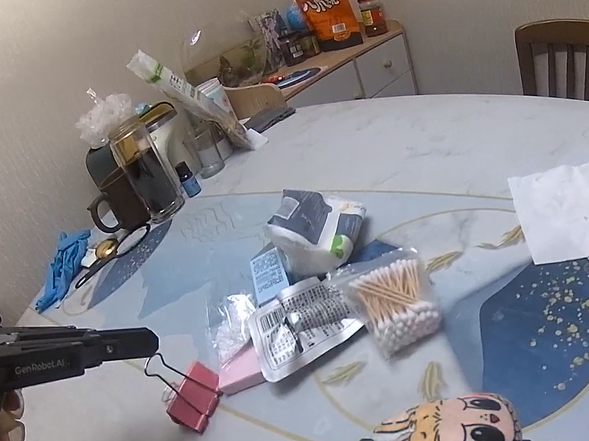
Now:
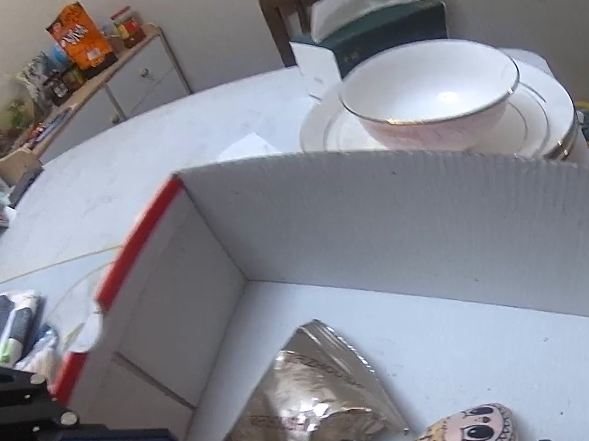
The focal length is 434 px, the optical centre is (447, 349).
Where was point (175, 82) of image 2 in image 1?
[409, 83]
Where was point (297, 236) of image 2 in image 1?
out of view
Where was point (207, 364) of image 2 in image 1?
out of view
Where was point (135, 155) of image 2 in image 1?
[465, 126]
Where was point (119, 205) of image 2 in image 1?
[470, 162]
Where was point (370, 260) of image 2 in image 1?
out of view
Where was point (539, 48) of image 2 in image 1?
out of view
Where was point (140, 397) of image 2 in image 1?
out of view
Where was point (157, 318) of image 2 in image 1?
out of view
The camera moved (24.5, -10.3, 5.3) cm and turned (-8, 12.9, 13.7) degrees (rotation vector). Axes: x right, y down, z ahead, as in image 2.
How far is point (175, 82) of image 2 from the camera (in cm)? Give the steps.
In image 1: (409, 83)
Lens distortion: too large to triangulate
Estimated depth ≈ 93.5 cm
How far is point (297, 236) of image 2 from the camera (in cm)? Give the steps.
In image 1: out of view, so can't triangulate
Estimated depth ≈ 23.1 cm
